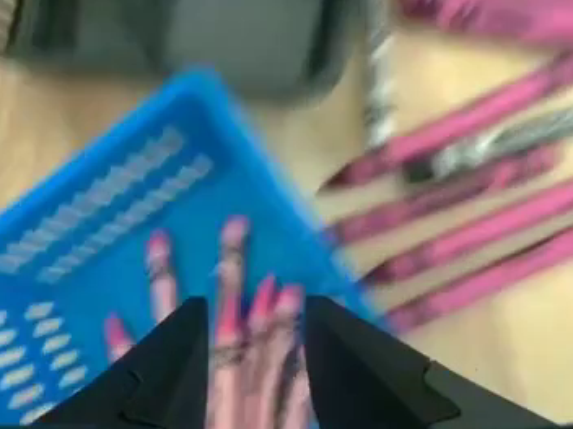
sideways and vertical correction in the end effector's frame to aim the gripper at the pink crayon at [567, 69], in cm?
right 10.3 centimetres and up 4.4 centimetres

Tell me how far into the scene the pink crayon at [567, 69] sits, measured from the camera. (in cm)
about 16.8 centimetres

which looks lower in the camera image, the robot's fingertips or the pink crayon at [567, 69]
the robot's fingertips

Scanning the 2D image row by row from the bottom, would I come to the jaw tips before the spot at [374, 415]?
no

